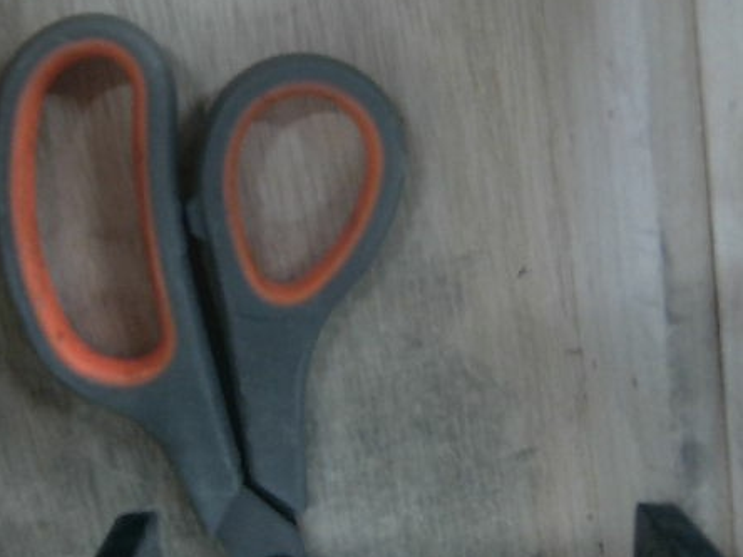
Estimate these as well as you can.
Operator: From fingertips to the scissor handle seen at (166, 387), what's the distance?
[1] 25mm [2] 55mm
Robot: 2
